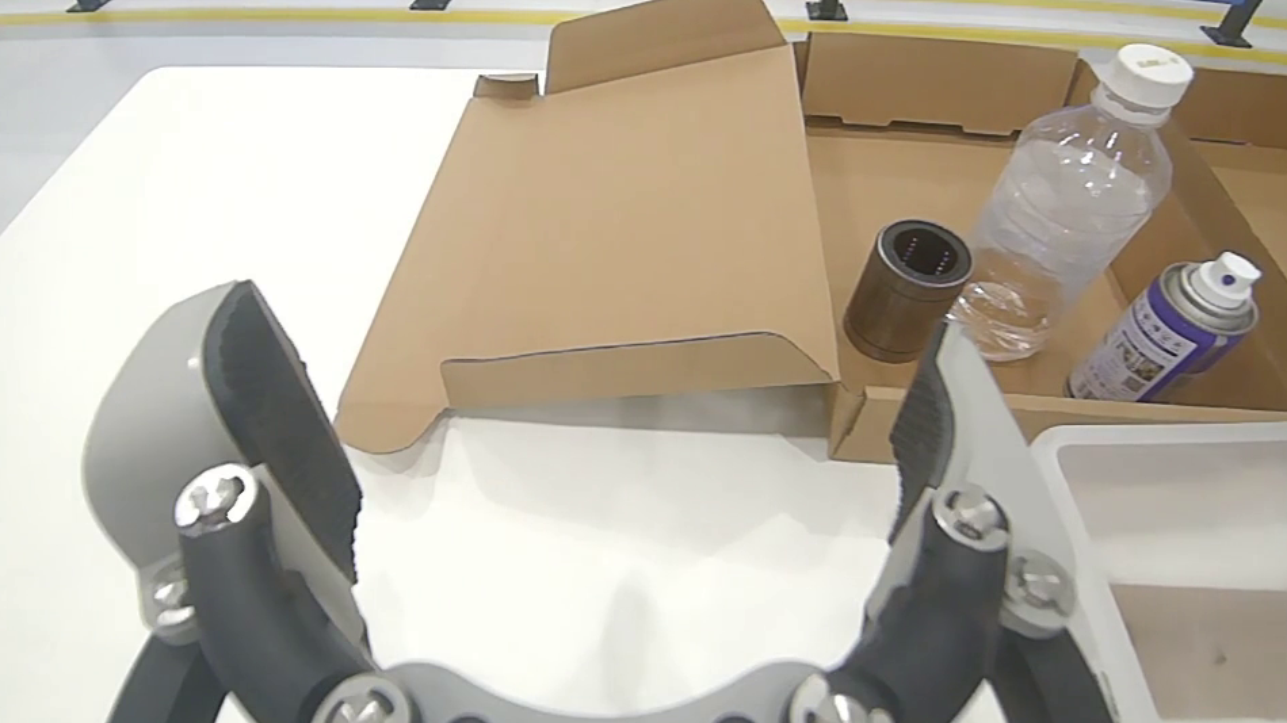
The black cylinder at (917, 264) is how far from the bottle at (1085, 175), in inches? 3.7
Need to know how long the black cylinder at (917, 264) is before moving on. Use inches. 3.3
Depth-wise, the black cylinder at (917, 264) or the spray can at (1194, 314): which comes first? spray can
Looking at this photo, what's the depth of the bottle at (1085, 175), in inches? 11.1
